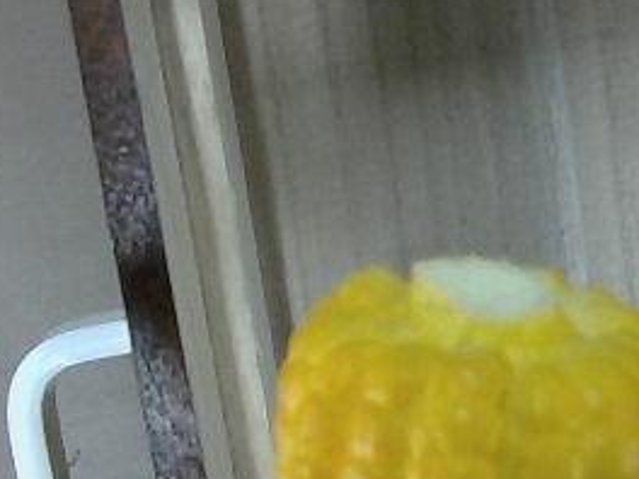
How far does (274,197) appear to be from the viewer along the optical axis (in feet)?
0.913

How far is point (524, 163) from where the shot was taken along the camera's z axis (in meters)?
0.277

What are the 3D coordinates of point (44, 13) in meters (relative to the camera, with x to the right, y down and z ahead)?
(-0.096, -0.080, 0.403)

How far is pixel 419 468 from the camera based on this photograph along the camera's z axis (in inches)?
4.59

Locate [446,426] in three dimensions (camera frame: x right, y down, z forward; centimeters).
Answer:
(1.3, 1.9, 11.6)

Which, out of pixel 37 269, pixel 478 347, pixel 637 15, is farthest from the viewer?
pixel 37 269

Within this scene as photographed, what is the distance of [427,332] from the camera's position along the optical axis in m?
0.127

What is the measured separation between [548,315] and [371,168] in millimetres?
153

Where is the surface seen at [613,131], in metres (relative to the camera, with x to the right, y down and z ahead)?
(0.072, -0.026, 0.274)

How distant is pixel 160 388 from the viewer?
0.227m

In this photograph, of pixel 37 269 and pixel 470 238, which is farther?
pixel 37 269

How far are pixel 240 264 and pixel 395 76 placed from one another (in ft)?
0.196

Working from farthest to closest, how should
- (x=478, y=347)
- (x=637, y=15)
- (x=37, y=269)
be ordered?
1. (x=37, y=269)
2. (x=637, y=15)
3. (x=478, y=347)

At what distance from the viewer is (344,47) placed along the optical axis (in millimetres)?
272

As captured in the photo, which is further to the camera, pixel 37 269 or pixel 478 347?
pixel 37 269

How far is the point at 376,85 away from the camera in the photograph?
0.897ft

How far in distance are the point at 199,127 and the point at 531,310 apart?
5.40 inches

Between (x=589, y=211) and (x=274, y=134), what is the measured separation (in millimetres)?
80

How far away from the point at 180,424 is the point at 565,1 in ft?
0.439

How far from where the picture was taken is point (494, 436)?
0.116m

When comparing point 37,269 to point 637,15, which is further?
point 37,269

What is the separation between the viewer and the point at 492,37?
0.888 ft
